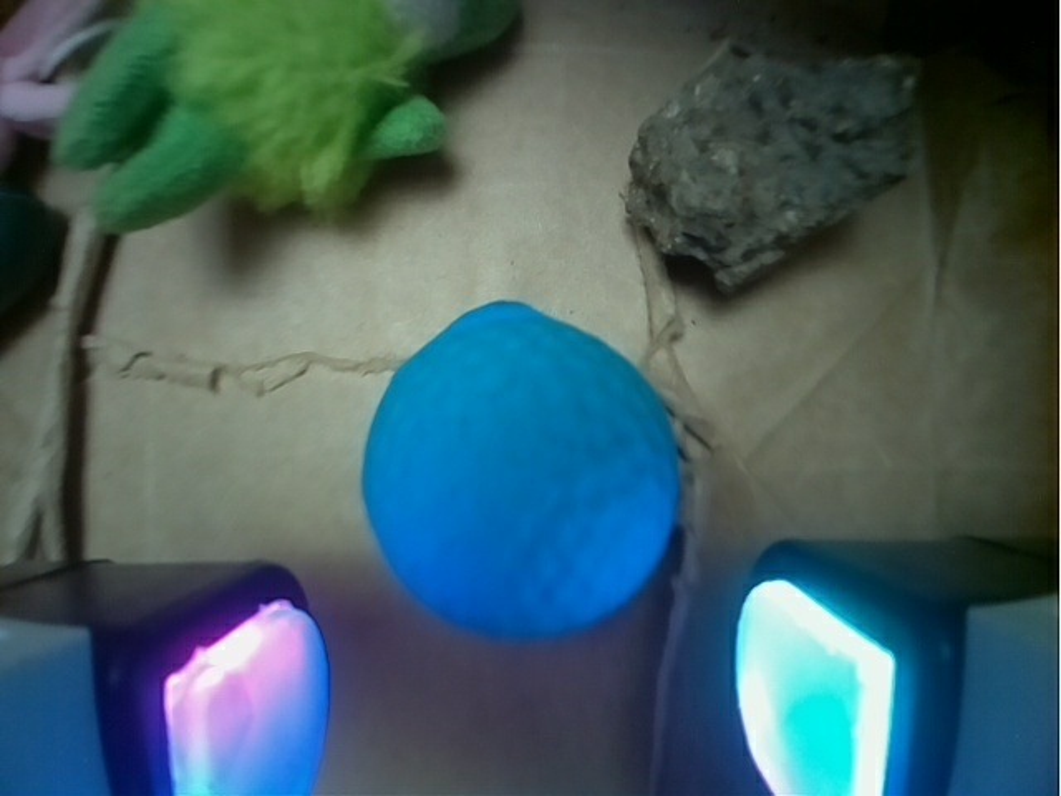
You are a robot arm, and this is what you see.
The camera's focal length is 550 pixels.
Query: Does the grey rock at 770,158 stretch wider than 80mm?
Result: No.
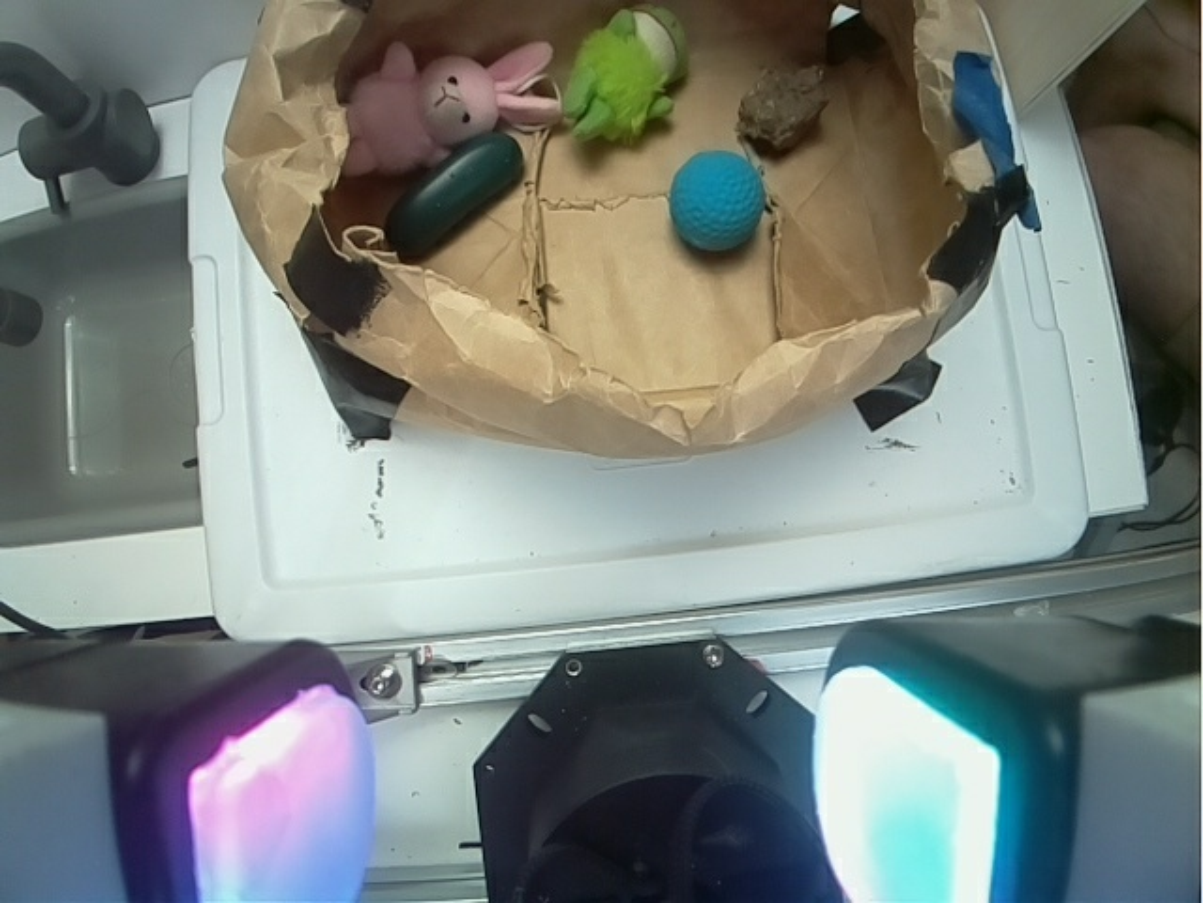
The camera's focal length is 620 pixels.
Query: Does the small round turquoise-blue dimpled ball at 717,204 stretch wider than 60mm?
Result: No.
